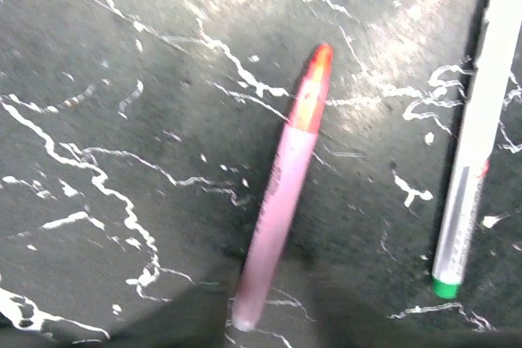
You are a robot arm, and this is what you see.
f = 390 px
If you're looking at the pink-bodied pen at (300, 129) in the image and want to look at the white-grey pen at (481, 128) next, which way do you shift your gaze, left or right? right
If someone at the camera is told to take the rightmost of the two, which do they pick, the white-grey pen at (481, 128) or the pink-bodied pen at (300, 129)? the white-grey pen
